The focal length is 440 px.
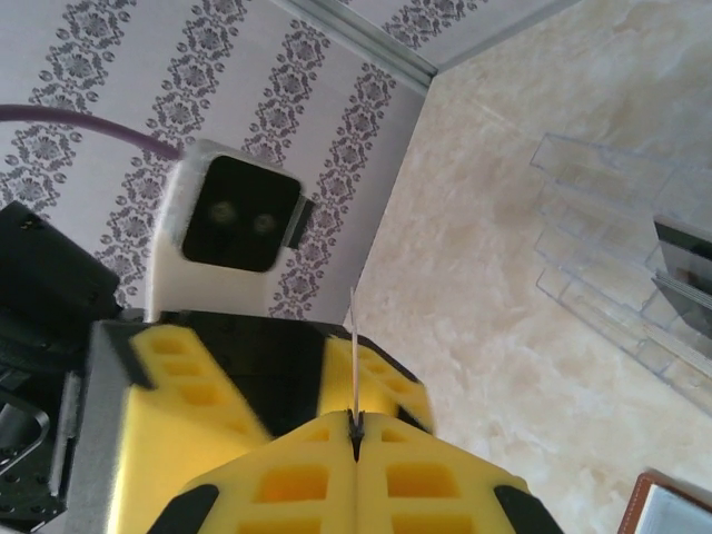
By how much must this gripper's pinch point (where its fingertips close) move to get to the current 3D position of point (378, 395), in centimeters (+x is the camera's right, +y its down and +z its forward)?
(0.7, 0.6, 5.3)

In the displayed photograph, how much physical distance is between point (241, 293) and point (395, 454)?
124 millimetres

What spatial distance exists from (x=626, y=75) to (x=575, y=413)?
28.7 cm

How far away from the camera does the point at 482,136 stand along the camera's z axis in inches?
21.08

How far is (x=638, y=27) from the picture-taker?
1.244 feet

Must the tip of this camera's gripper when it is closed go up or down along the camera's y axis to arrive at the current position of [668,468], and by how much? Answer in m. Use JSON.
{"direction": "down", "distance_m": 0.079}

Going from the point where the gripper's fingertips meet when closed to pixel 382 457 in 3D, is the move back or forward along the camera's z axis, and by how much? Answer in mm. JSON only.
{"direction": "back", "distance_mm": 23}

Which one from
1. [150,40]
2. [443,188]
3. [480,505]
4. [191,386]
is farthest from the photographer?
[150,40]

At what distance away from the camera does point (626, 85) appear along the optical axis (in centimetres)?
36.8

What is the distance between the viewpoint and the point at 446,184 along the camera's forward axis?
57.2cm

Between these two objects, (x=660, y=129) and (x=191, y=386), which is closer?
(x=191, y=386)

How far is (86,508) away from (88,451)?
1.4cm

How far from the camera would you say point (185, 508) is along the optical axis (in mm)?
57

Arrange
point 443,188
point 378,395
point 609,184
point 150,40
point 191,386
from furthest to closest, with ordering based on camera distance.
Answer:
point 150,40, point 443,188, point 609,184, point 378,395, point 191,386

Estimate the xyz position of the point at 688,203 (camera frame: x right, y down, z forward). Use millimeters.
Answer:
(224, -46, 292)

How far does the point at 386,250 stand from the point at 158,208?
1.127 ft

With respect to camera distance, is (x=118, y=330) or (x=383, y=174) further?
(x=383, y=174)

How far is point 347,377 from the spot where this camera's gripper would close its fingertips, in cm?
7.1

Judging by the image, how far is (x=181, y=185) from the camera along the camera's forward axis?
156mm

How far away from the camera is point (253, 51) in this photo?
66.9cm

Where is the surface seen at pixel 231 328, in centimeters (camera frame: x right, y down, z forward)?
(-4.8, 2.2, 16.9)

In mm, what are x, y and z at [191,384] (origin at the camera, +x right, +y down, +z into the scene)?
(-41, 28, 109)

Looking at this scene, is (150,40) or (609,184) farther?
(150,40)

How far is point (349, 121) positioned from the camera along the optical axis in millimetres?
743

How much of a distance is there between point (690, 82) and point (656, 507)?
0.293 metres

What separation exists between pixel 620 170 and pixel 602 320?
0.124 meters

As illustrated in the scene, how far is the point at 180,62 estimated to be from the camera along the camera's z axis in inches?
24.88
